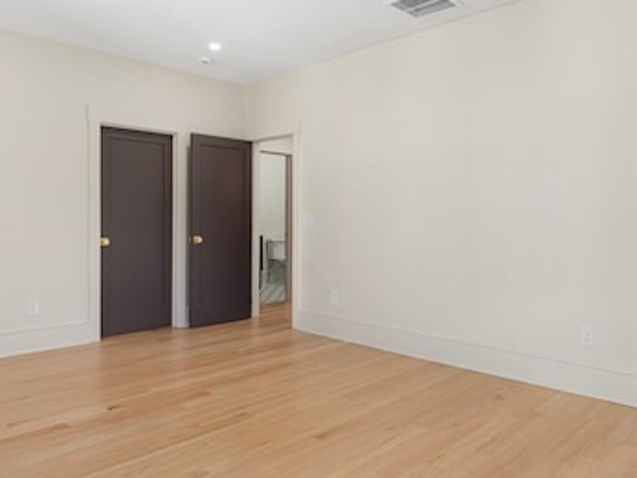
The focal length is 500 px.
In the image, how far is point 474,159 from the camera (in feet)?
12.7

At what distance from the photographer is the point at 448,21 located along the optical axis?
398 cm

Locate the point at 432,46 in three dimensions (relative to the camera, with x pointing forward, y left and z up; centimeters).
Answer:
(415, -100, 166)

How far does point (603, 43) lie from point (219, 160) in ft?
13.6

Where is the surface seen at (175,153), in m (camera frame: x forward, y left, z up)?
(5.79, 1.59, 0.98)

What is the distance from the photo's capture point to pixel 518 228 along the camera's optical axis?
11.8 feet

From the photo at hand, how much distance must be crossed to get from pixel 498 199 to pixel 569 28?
1.30 metres

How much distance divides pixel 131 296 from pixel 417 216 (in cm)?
322

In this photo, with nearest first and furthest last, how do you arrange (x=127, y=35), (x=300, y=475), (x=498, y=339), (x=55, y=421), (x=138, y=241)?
(x=300, y=475)
(x=55, y=421)
(x=498, y=339)
(x=127, y=35)
(x=138, y=241)

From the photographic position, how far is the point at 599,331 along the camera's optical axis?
3186 mm

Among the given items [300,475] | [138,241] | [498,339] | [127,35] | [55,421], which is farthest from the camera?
[138,241]

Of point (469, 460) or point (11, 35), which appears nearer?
point (469, 460)

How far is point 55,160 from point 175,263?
63.8 inches

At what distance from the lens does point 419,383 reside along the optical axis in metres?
3.64

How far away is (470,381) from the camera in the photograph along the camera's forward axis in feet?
11.9

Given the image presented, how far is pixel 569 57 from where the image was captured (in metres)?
3.28

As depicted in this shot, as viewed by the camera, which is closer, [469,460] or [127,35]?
[469,460]

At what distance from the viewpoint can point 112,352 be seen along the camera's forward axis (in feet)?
15.6

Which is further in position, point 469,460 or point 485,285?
point 485,285

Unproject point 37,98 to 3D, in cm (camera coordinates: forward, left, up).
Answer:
(482, 257, 131)

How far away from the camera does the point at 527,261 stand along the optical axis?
3.57 meters

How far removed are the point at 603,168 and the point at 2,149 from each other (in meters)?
4.93

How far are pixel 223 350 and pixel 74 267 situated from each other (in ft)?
5.59
